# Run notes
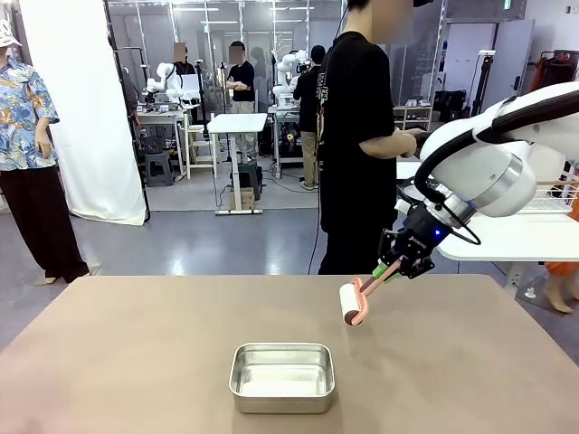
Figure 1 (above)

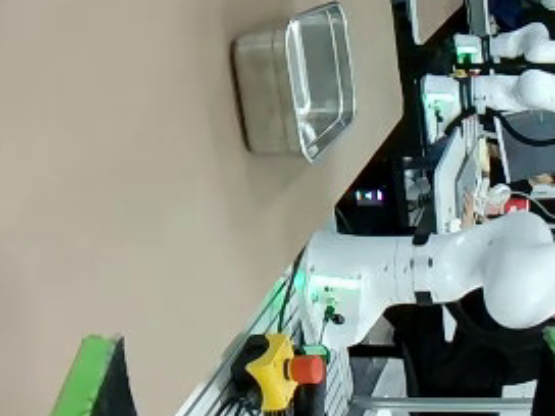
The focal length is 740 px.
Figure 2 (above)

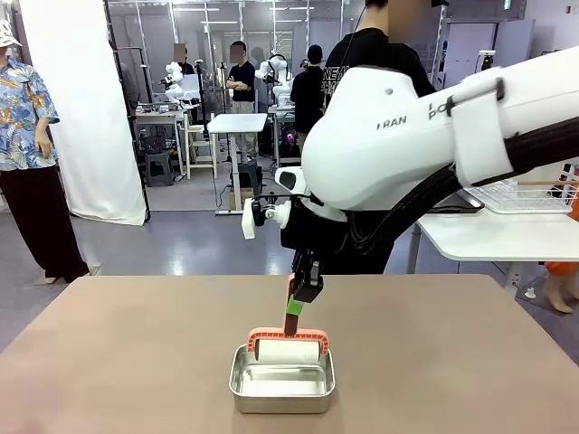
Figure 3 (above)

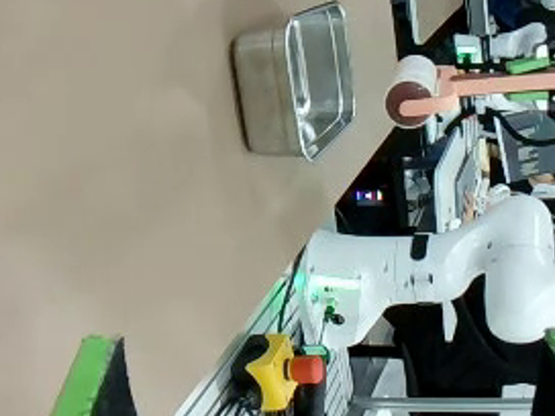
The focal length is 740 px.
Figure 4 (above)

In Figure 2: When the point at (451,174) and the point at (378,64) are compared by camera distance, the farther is the point at (451,174).
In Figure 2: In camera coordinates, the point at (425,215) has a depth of 2.26m.
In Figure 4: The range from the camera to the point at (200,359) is 0.55m.
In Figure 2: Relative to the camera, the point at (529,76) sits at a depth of 2.11m.
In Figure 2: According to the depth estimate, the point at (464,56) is 2.80m from the camera.
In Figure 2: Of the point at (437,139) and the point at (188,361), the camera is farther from the point at (437,139).
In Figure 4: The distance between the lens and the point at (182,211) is 0.54m.
